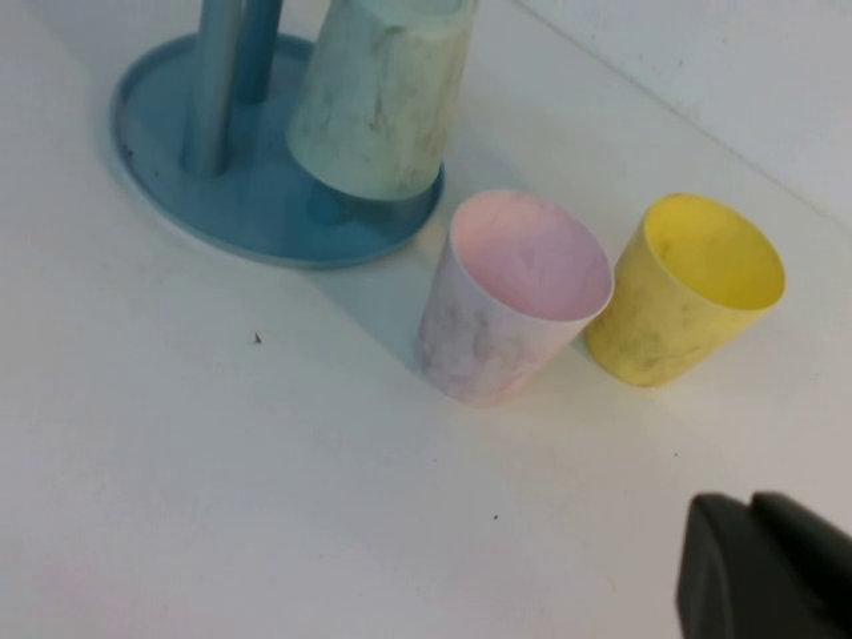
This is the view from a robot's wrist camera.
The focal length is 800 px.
Prompt: Tell me how far into the scene the pink cup at pixel (499,321) sits, measured from the camera.
Response: The depth of the pink cup at pixel (499,321) is 338 millimeters.

Prompt: How far does the pink cup at pixel (499,321) extend at its longest?
Response: Based on the photo, the length of the pink cup at pixel (499,321) is estimated at 104 millimeters.

Prompt: Width across the pink cup at pixel (499,321), please.
Response: To grasp the pink cup at pixel (499,321), the gripper must open about 71 millimeters.

